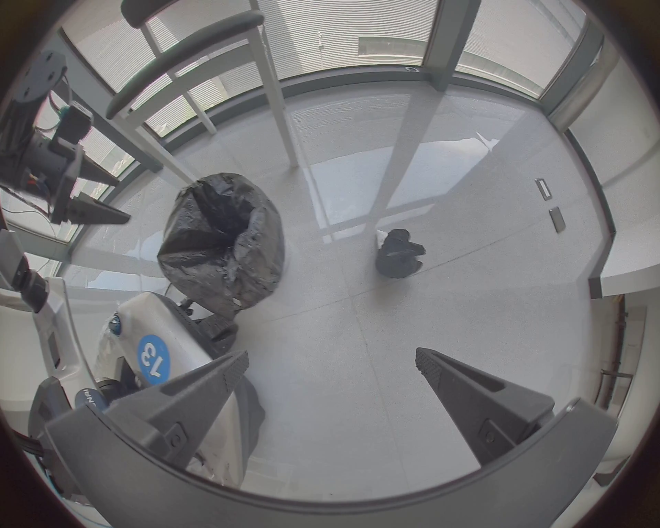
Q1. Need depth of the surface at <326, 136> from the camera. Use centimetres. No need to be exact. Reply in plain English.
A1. From the lens, the surface at <326, 136> is about 56 centimetres away.

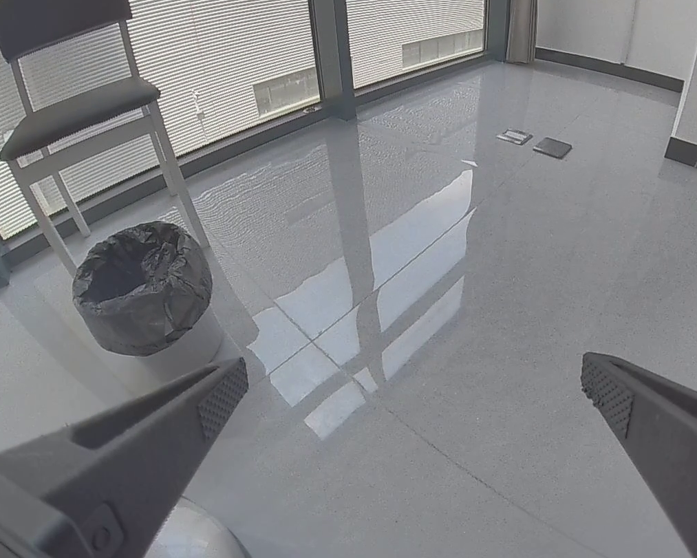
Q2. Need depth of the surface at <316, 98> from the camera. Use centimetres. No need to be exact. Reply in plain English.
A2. From the lens, the surface at <316, 98> is about 151 centimetres away.

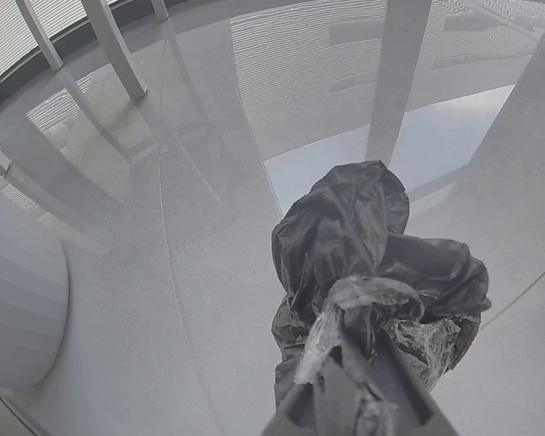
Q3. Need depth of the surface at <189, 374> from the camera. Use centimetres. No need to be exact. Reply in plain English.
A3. From the lens, the surface at <189, 374> is about 19 centimetres away.

